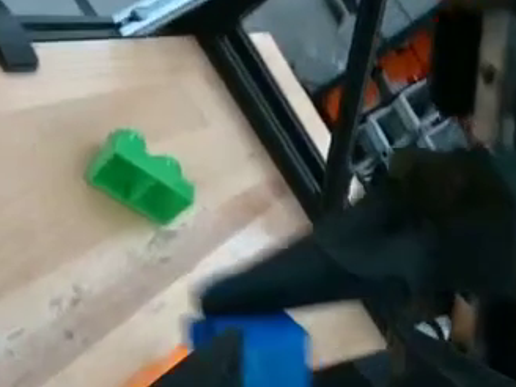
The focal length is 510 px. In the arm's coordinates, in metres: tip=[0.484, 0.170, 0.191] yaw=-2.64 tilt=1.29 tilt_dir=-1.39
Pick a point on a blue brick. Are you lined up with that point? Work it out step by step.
Blue brick: pixel (260, 379)
Spot straight below the gripper: (278, 363)
Gap right in the image ≈ 0.001 m
Gap up in the image ≈ -0.002 m
Image right, in the arm's axes = (cos(yaw), sin(yaw)) = (cos(-2.64), sin(-2.64)) = (-0.877, -0.481)
Image up, in the arm's axes = (-sin(yaw), cos(yaw)) = (0.481, -0.877)
Move = gap right · image right + gap up · image up = 0.001 · (-0.877, -0.481) + (-0.002) · (0.481, -0.877) = (-0.002, 0.001) m
Target = tip + move = (0.484, 0.170) + (-0.002, 0.001) = (0.482, 0.171) m
Distance to move = √((-0.002)² + 0.001²) = 0.002 m
Lined up (within 0.02 m)? 0.002 < 0.02, so yes
